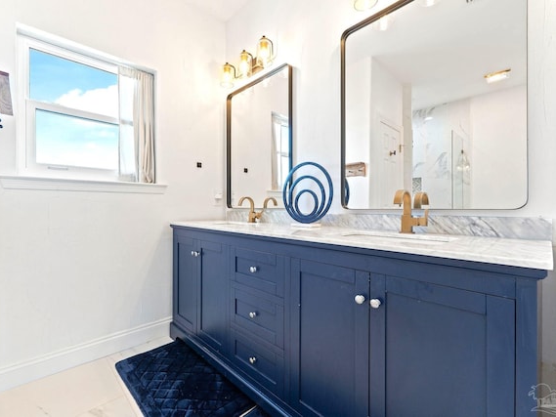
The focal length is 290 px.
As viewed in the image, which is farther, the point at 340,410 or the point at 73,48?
the point at 73,48

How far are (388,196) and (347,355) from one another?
0.90m

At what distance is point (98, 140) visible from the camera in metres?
2.03

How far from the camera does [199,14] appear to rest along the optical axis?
8.14ft

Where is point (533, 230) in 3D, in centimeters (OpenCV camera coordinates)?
(103, 9, 119)

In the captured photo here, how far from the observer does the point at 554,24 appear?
3.81 ft

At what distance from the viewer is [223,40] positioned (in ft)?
8.73

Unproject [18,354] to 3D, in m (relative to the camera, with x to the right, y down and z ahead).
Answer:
(-1.52, 0.85, 1.63)

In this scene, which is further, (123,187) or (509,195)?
(123,187)

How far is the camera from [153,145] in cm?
222

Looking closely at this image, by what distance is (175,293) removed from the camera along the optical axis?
2.25m

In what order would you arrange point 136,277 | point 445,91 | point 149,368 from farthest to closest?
1. point 136,277
2. point 149,368
3. point 445,91

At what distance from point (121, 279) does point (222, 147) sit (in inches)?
54.5

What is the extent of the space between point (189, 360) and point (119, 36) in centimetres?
232

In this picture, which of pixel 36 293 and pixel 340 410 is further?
pixel 36 293

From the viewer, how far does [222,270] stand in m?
1.73

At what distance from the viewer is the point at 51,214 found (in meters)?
1.75

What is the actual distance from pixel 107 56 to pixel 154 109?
0.45 meters

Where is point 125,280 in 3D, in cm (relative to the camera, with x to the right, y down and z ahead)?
(-112, 53, 207)

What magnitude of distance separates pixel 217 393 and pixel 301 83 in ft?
6.65

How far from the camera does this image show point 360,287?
1.07 m

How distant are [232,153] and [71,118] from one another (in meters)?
1.20

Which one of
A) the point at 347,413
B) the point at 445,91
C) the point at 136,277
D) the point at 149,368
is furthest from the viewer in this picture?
the point at 136,277
